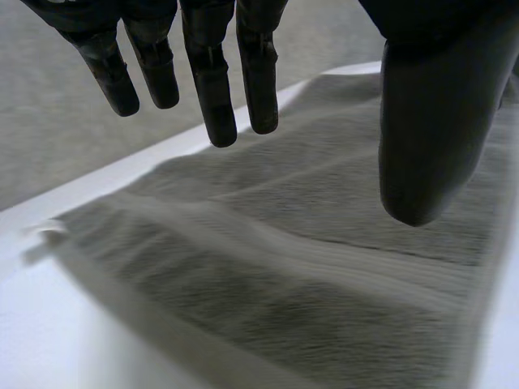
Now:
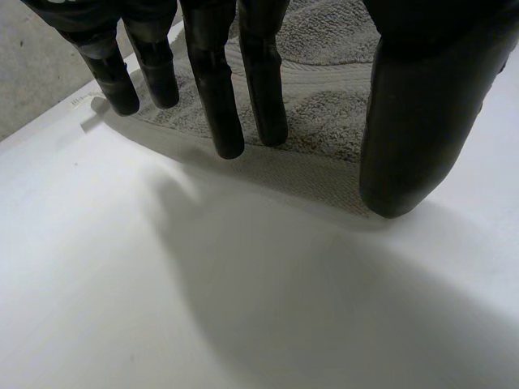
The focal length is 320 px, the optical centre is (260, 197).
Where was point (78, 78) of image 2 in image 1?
[39, 185]
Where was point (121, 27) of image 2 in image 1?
[97, 143]
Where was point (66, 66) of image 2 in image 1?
[28, 173]
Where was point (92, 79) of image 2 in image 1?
[54, 188]
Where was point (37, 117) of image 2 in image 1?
out of view
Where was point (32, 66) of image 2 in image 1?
out of view
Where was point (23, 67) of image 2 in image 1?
out of view
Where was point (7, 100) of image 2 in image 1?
out of view
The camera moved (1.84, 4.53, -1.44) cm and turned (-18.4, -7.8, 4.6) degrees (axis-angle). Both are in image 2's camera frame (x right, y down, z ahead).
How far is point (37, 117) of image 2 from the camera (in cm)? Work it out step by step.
Match in image 1: out of view, so can't triangulate
Depth ≈ 56.5 cm
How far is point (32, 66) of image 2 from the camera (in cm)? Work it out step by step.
Match in image 1: out of view, so can't triangulate
Depth ≈ 53.7 cm
